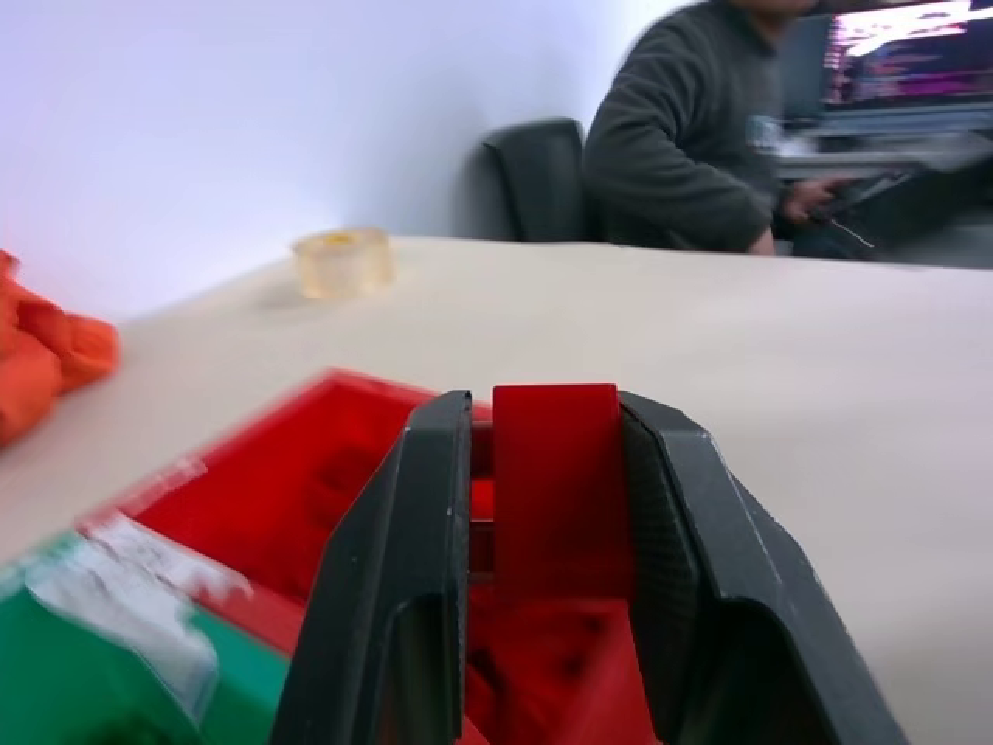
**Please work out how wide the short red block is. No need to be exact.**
Probably around 2 centimetres.

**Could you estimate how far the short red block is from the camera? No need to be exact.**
Maybe 9 centimetres.

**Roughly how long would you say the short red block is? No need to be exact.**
Approximately 3 centimetres.

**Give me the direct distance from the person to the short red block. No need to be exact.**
They're about 98 centimetres apart.

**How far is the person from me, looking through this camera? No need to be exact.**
It's roughly 94 centimetres from the lens.

